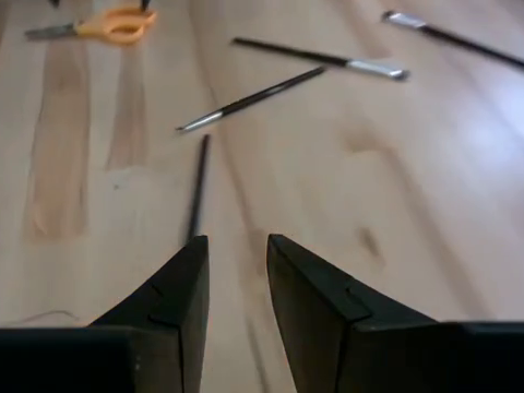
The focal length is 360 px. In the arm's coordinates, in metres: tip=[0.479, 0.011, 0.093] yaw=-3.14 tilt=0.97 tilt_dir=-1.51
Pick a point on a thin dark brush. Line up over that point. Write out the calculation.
Thin dark brush: pixel (199, 187)
Spot straight below the gripper: (245, 337)
Gap right in the image: about -0.026 m
Gap up in the image: about 0.096 m
Image right, in the arm's axes = (cos(yaw), sin(yaw)) = (cos(-3.14), sin(-3.14)) = (-1.000, -0.002)
Image up, in the arm's axes = (-sin(yaw), cos(yaw)) = (0.002, -1.000)
Move = gap right * image right + gap up * image up = -0.026 * (-1.000, -0.002) + 0.096 * (0.002, -1.000) = (0.026, -0.096) m
Goal = tip + move = (0.479, 0.011) + (0.026, -0.096) = (0.505, -0.085) m
Length of the move = sqrt(0.026^2 + (-0.096)^2) = 0.099 m
Lined up before moving (within 0.02 m)? 0.099 >= 0.02, so no
